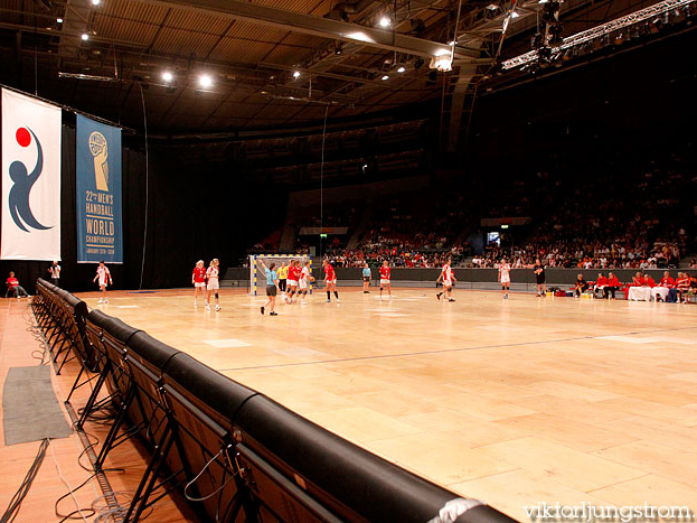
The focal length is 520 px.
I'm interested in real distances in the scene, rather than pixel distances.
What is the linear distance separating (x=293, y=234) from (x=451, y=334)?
113 ft

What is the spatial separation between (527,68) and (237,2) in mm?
14832

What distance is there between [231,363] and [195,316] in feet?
27.5

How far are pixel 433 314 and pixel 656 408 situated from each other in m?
11.4

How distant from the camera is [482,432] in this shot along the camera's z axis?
4911 mm

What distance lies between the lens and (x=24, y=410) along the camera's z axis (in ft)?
19.0

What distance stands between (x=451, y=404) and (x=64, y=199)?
2634 centimetres

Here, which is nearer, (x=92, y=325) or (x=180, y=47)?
(x=92, y=325)

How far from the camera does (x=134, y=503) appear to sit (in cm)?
288

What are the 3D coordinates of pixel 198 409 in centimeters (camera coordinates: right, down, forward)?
(-72, 71, 249)

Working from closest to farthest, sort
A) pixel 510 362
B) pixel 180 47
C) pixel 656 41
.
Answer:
pixel 510 362
pixel 180 47
pixel 656 41

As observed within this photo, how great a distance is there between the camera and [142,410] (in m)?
4.14

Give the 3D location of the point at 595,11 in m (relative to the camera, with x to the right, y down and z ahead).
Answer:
(12.06, -12.18, 25.70)

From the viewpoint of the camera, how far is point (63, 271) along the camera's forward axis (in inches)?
1072

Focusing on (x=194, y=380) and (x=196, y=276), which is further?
(x=196, y=276)

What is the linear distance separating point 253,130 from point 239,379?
1485 inches

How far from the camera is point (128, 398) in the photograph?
3806 mm

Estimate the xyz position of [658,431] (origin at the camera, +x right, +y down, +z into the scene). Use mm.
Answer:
(2938, 1614, 5012)

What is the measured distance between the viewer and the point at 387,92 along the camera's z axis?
3430 centimetres

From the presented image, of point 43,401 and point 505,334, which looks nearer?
point 43,401

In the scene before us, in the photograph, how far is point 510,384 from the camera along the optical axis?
6.96 m

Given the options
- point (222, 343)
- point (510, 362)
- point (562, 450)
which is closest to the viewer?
point (562, 450)

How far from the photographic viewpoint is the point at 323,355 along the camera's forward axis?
910 centimetres
